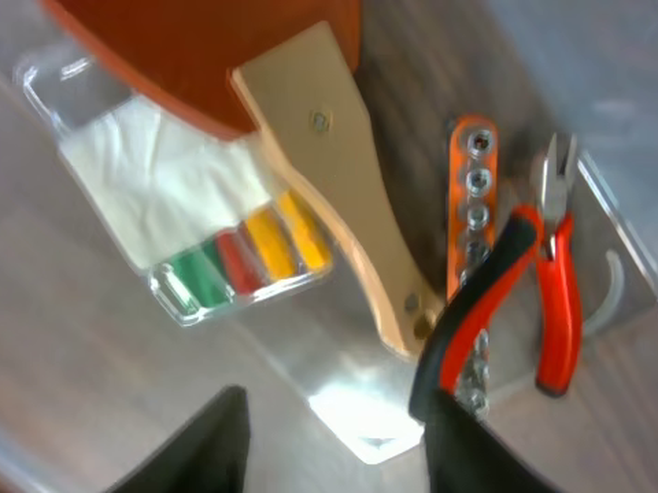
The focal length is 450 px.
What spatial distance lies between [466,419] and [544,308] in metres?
0.122

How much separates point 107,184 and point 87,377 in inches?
5.15

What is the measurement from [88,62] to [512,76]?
0.162 metres

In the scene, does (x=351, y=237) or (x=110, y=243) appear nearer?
(x=351, y=237)

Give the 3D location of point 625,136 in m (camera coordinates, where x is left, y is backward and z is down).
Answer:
(-0.112, -0.165, -0.042)

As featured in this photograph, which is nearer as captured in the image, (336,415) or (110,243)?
(110,243)

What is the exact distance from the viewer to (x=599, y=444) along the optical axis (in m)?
0.218

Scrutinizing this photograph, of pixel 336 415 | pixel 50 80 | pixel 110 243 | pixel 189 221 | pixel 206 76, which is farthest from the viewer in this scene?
pixel 336 415

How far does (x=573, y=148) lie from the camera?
0.165 metres

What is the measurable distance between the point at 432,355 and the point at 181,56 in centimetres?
11.9

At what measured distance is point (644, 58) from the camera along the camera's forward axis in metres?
0.155

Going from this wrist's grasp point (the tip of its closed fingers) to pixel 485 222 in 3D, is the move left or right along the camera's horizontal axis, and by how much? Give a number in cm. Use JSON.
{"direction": "right", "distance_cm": 5.8}

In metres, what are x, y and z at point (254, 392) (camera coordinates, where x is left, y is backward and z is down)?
(0.038, -0.226, 0.074)

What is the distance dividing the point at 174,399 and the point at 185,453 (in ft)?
0.610

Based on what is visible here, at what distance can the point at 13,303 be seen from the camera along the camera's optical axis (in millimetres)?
220

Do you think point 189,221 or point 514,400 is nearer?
point 189,221

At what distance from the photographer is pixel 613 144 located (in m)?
0.166

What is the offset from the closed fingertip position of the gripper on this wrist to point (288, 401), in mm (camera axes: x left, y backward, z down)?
(21, -131, 45)

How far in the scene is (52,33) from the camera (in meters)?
0.170

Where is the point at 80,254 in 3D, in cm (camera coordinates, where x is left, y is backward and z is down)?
(11.5, -20.6, 0.3)

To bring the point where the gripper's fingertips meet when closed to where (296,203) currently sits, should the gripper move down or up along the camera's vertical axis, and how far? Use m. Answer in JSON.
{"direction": "up", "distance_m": 0.050}

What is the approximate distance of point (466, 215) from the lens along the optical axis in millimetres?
167

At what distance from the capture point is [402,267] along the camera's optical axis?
16.9cm

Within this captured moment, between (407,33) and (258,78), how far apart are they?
0.063 meters

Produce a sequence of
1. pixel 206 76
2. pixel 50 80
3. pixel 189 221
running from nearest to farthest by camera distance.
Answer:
pixel 206 76
pixel 189 221
pixel 50 80

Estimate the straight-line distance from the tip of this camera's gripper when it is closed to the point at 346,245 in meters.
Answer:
0.074

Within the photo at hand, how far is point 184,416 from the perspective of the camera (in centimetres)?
23.7
